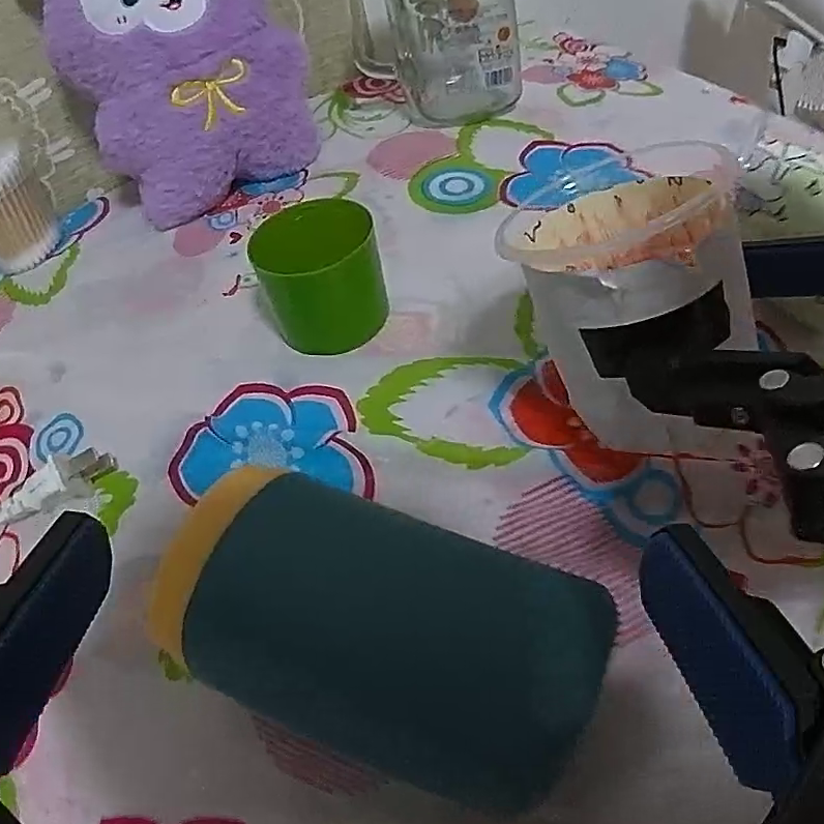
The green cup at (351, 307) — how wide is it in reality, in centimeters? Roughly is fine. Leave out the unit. 5
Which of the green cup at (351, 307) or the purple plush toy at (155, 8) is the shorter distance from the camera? green cup
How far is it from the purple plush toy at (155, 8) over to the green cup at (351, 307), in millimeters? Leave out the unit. 207
